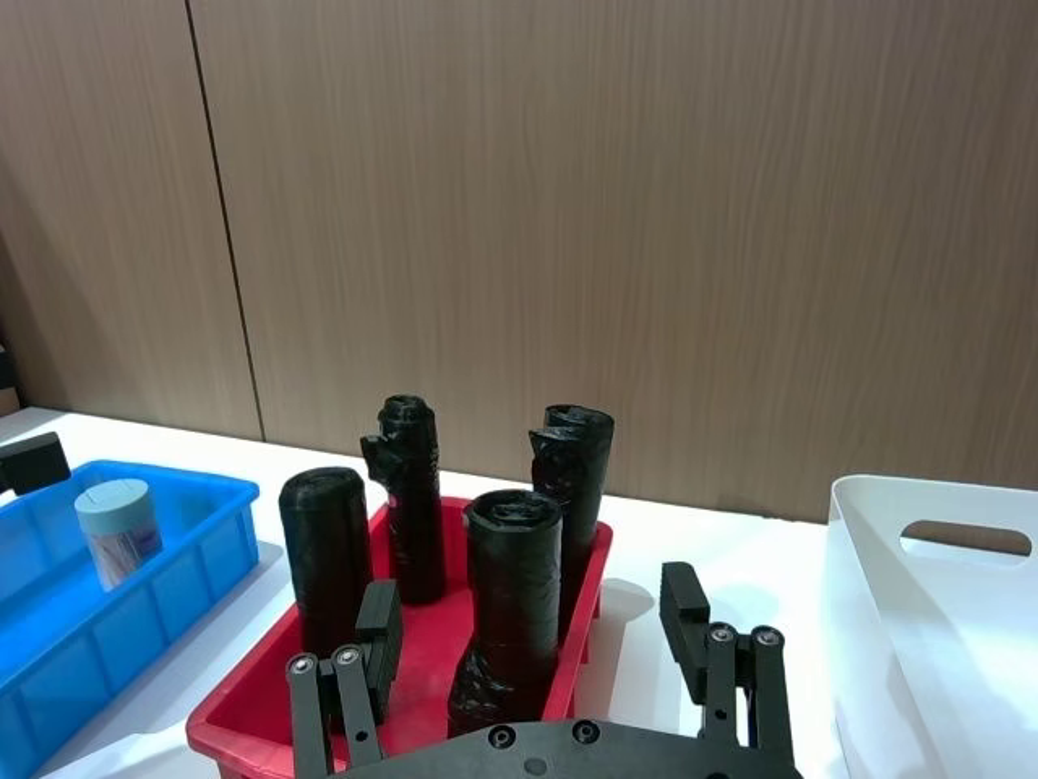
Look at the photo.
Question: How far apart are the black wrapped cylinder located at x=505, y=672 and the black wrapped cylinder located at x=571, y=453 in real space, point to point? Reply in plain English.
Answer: approx 0.14 m

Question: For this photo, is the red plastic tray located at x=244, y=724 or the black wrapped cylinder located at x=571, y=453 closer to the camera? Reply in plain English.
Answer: It looks like the red plastic tray is nearer.

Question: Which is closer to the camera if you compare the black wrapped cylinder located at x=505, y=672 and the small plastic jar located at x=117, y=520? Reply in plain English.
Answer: The black wrapped cylinder is the nearer one.

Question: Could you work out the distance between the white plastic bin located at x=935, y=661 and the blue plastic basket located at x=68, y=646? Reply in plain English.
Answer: It's about 0.55 m.

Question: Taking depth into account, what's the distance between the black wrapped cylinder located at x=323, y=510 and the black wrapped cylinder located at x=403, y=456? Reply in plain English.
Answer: They're about 0.11 m apart.

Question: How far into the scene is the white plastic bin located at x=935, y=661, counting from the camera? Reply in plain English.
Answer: It's roughly 0.43 m from the lens.

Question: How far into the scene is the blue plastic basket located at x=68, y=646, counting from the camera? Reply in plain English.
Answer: 0.37 m.

